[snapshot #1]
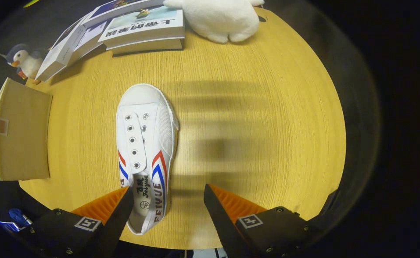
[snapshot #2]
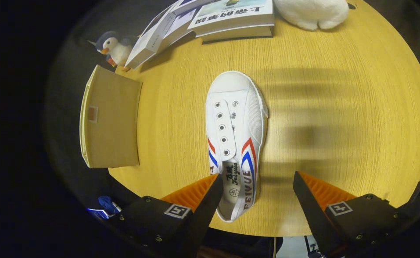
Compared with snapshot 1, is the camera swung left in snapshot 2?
Yes.
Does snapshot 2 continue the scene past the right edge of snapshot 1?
No.
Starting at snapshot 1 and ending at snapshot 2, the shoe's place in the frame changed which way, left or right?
Right.
